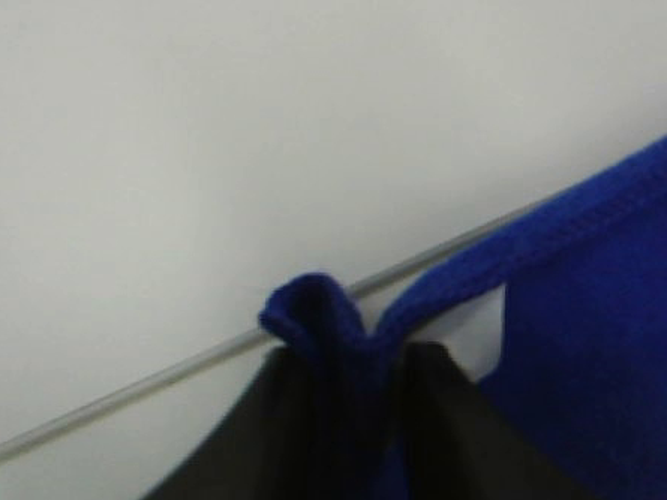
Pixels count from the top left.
[request] What's the camera depth reading for the small white tag at <475, 336>?
[reply] The distance from the camera to the small white tag at <475, 336> comes out to 149 mm.
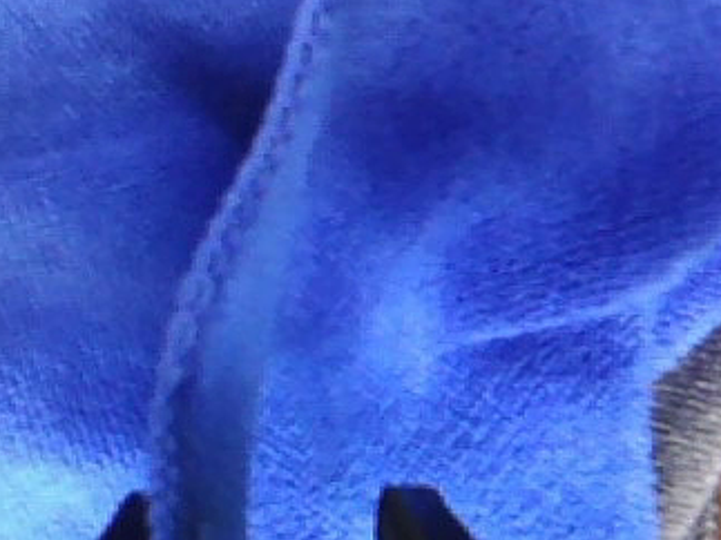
[request] What's the camera depth reading for the towel at <10, 197>?
[reply] The distance from the camera to the towel at <10, 197> comes out to 121 mm.
